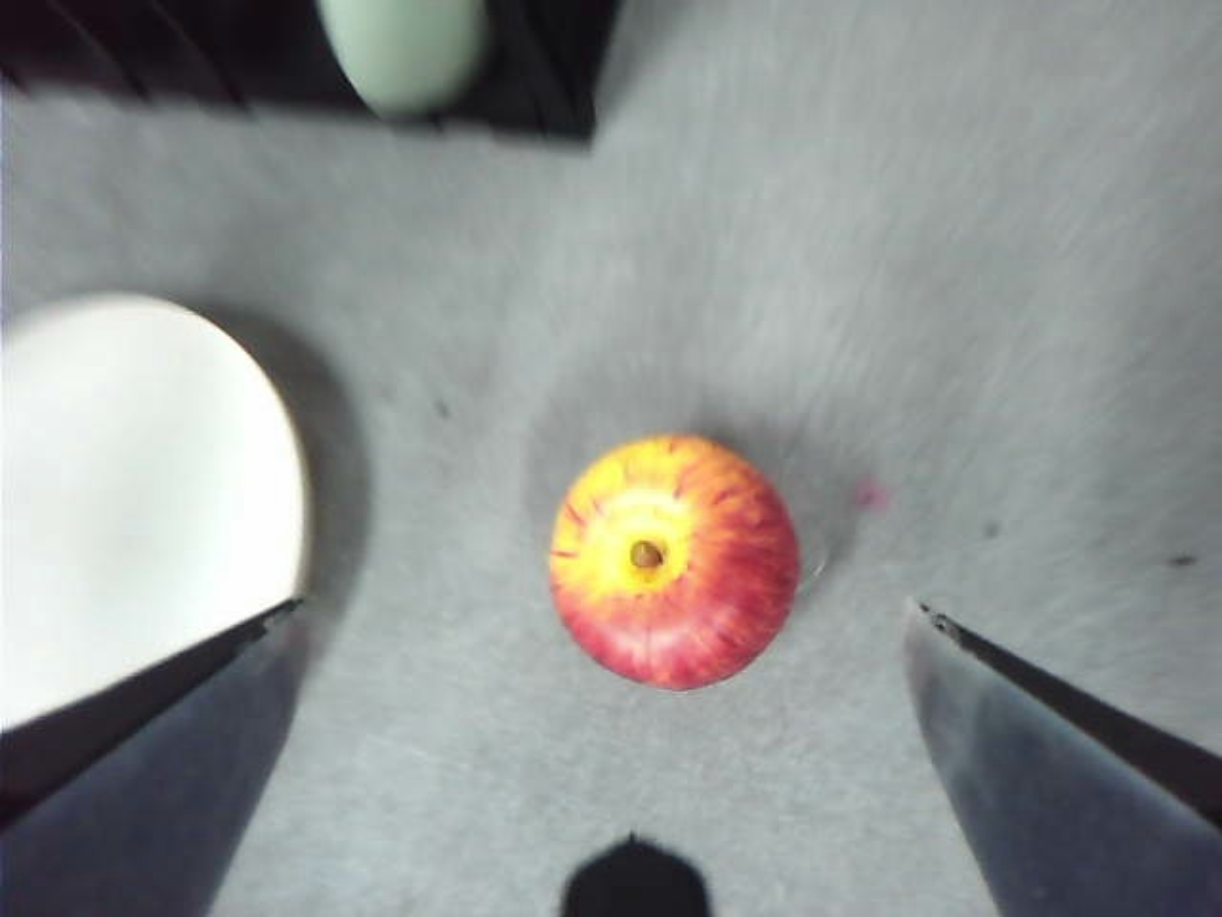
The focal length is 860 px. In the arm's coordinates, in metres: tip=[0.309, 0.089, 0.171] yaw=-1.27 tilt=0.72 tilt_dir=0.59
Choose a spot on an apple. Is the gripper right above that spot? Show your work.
Apple: at (673, 558)
Spot straight below the gripper: (713, 667)
Error right in the image ≈ -0.009 m
Error up in the image ≈ 0.028 m
Image right, in the arm's axes = (cos(yaw), sin(yaw)) = (cos(-1.27), sin(-1.27)) = (0.296, -0.955)
Image up, in the arm's axes = (-sin(yaw), cos(yaw)) = (0.955, 0.296)
Move = error right × image right + error up × image up = -0.009 × (0.296, -0.955) + 0.028 × (0.955, 0.296) = (0.024, 0.017) m
New position = tip + move = (0.309, 0.089) + (0.024, 0.017) = (0.333, 0.106) m
Distance to move = √(0.024² + 0.017²) = 0.029 m
Lined up (within 0.02 m)? 0.029 ≥ 0.02, so no
